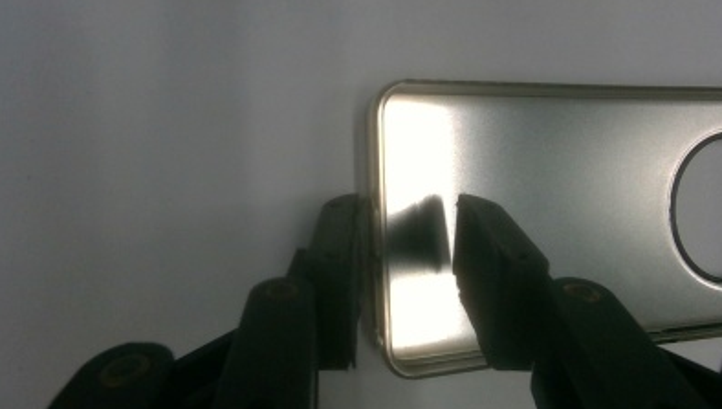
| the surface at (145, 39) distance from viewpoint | 9.8 cm. |
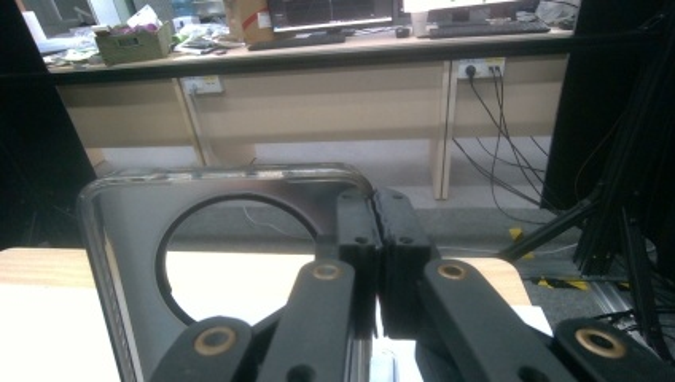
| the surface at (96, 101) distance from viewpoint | 167.6 cm. |
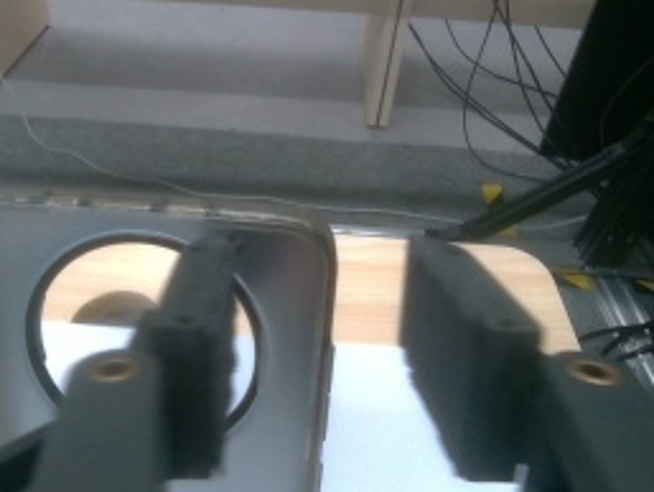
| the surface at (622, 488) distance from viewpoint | 5.6 cm. |
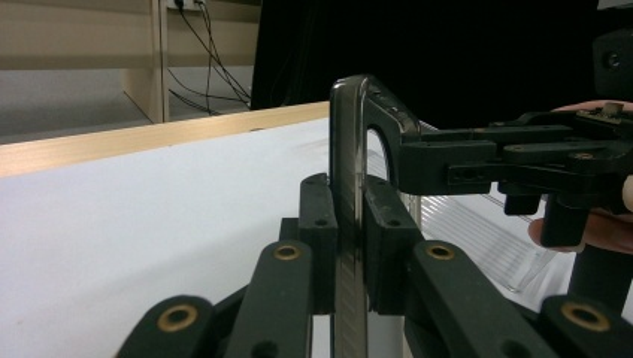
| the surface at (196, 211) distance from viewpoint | 30.5 cm. |
